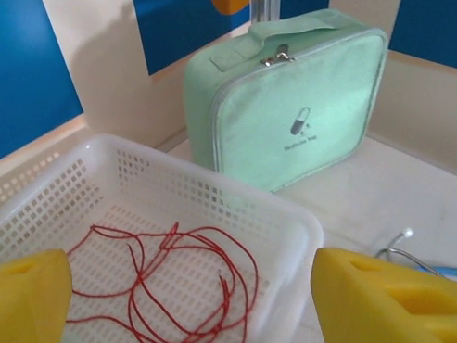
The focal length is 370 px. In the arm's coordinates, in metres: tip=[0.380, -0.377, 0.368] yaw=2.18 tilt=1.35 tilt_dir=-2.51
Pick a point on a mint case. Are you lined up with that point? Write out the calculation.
Mint case: at (295, 105)
Spot straight below the gripper: below the picture
Error right in the picture ≈ 0.111 m
Error up in the picture ≈ 0.315 m
Picture right, in the arm's axes = (cos(yaw), sin(yaw)) = (cos(2.18), sin(2.18)) = (-0.572, 0.820)
Picture up, in the arm's axes = (-sin(yaw), cos(yaw)) = (-0.820, -0.572)
Move = error right · picture right + error up · picture up = 0.111 · (-0.572, 0.820) + 0.315 · (-0.820, -0.572) = (-0.322, -0.089) m
Goal = tip + move = (0.380, -0.377) + (-0.322, -0.089) = (0.058, -0.466) m
Length of the move = √((-0.322)² + (-0.089)²) = 0.334 m
Lined up (within 0.02 m)? 0.334 ≥ 0.02, so no
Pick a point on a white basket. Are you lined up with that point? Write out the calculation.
White basket: at (193, 171)
Spot straight below the gripper: below the picture
Error right in the picture ≈ -0.019 m
Error up in the picture ≈ 0.274 m
Picture right, in the arm's axes = (cos(yaw), sin(yaw)) = (cos(2.18), sin(2.18)) = (-0.572, 0.820)
Picture up, in the arm's axes = (-sin(yaw), cos(yaw)) = (-0.820, -0.572)
Move = error right · picture right + error up · picture up = -0.019 · (-0.572, 0.820) + 0.274 · (-0.820, -0.572) = (-0.214, -0.172) m
Goal = tip + move = (0.380, -0.377) + (-0.214, -0.172) = (0.166, -0.549) m
Length of the move = √((-0.214)² + (-0.172)²) = 0.275 m
Lined up (within 0.02 m)? 0.275 ≥ 0.02, so no
